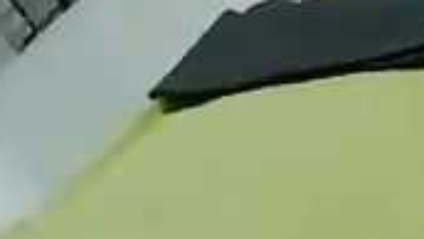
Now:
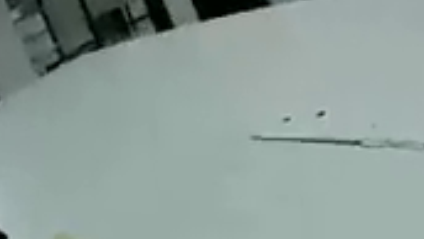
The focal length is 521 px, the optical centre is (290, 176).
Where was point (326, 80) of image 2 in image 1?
out of view
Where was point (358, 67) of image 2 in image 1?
out of view
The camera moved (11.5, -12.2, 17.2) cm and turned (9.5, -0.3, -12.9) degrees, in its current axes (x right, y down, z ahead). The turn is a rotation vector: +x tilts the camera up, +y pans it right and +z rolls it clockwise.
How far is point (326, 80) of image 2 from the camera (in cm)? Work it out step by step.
Match in image 1: out of view, so can't triangulate
Estimated depth ≈ 54.3 cm
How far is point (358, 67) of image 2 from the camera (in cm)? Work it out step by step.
Match in image 1: out of view, so can't triangulate
Estimated depth ≈ 54.6 cm
